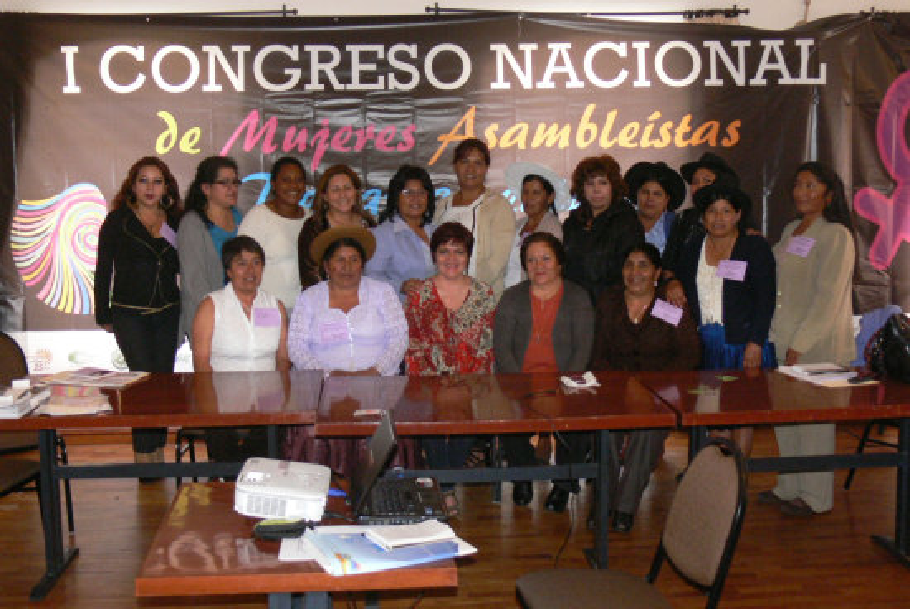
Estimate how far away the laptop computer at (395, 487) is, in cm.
226.6
